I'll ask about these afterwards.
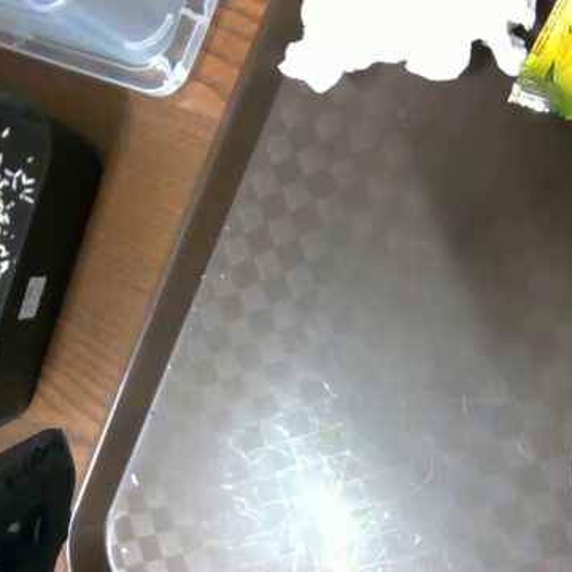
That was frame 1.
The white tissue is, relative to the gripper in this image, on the right.
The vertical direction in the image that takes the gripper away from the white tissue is down.
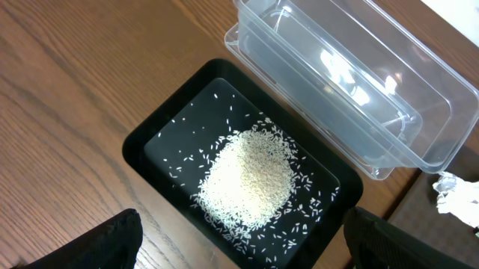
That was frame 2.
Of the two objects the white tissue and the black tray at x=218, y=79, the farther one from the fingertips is the white tissue.
